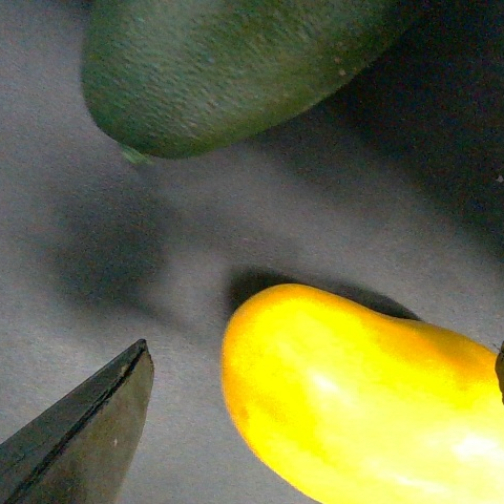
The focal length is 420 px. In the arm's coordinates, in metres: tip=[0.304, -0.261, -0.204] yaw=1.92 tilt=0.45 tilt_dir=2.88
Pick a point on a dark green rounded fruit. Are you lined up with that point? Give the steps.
Dark green rounded fruit: pixel (229, 64)
Spot straight below the gripper: (306, 342)
Error right in the image ≈ -0.021 m
Error up in the image ≈ 0.061 m
Image right, in the arm's axes = (cos(yaw), sin(yaw)) = (cos(1.92), sin(1.92)) = (-0.342, 0.940)
Image up, in the arm's axes = (-sin(yaw), cos(yaw)) = (-0.940, -0.342)
Move = error right * image right + error up * image up = -0.021 * (-0.342, 0.940) + 0.061 * (-0.940, -0.342) = (-0.050, -0.041) m
Target = tip + move = (0.304, -0.261) + (-0.050, -0.041) = (0.254, -0.302) m
Length of the move = sqrt((-0.050)^2 + (-0.041)^2) = 0.065 m
Lined up (within 0.02 m)? 0.065 >= 0.02, so no
